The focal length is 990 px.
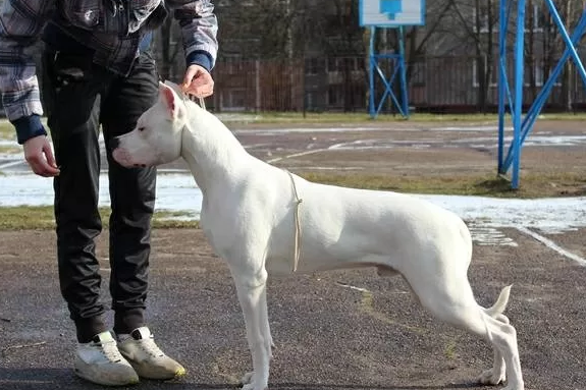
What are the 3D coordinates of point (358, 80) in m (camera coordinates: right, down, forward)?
(3.28, -5.74, 49.99)

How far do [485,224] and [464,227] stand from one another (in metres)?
5.02

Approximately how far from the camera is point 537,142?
2063cm

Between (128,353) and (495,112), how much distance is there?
4147cm

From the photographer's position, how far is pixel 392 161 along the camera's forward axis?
16021mm

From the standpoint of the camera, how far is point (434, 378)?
14.6 feet

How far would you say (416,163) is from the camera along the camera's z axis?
15.6m

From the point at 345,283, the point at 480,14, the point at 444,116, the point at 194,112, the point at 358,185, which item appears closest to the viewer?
the point at 194,112

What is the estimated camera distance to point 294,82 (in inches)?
1710

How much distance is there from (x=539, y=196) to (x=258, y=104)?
33110mm

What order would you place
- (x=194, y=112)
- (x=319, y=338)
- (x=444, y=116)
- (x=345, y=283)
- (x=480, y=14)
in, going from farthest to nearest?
(x=480, y=14), (x=444, y=116), (x=345, y=283), (x=319, y=338), (x=194, y=112)

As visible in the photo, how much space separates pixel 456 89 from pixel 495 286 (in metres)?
45.5

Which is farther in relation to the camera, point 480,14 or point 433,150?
point 480,14

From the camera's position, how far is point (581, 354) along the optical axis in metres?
4.81

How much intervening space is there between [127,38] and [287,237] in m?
1.18

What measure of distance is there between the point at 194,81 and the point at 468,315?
1.57 meters

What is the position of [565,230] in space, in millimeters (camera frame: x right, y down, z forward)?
(2381, 313, 8699)

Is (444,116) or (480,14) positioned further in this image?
(480,14)

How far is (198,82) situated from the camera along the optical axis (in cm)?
443

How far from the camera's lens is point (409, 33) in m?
52.9

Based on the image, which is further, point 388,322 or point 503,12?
point 503,12

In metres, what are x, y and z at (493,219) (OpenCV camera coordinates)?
(1.89, 0.23, 9.33)

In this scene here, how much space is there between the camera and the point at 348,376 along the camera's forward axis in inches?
178
